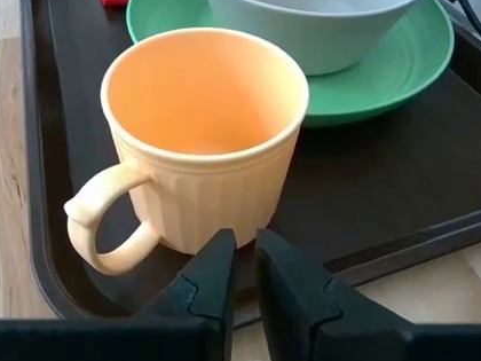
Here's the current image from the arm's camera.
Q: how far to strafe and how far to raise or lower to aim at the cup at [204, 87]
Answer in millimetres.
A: 16 mm to the left and 36 mm up should do it.
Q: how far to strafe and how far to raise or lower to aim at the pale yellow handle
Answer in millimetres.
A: 49 mm to the left and 8 mm up should do it.
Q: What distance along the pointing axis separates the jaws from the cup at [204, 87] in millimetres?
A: 108 mm from the fingertips.
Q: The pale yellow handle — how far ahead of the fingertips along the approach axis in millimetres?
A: 35 mm from the fingertips.
